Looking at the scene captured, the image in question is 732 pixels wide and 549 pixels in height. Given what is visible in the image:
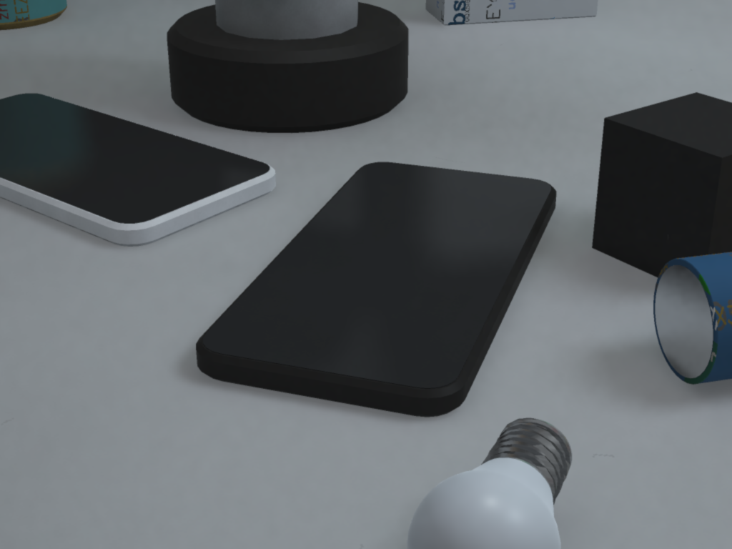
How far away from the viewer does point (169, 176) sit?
413mm

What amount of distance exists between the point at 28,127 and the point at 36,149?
0.027 m

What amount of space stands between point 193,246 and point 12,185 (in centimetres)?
7.8

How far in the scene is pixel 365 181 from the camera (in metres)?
0.410

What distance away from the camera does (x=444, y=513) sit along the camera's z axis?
0.211 metres

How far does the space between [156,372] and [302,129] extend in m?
0.196

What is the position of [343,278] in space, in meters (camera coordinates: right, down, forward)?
(-0.007, 0.001, 0.339)

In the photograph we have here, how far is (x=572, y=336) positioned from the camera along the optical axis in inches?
12.77

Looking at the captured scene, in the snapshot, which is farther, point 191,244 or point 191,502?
point 191,244

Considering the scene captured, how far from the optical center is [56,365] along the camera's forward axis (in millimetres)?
310

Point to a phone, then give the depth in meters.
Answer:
(386, 291), 0.332 meters

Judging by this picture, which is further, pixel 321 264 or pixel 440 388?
pixel 321 264

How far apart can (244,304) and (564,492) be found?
11.1cm

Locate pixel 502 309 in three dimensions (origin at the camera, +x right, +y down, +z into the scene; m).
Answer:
(0.039, 0.010, 0.327)

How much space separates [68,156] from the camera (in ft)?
1.418

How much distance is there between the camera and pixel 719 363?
0.286 metres

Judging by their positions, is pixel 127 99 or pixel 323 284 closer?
pixel 323 284

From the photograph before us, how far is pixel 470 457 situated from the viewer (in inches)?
10.70
